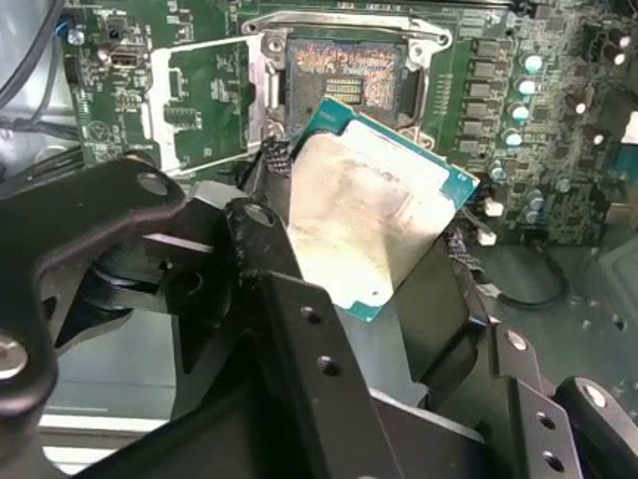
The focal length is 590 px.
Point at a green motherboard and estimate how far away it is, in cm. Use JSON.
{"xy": [485, 28], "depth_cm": 28.2}
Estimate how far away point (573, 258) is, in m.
0.345
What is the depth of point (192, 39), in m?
0.288
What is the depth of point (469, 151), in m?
0.317
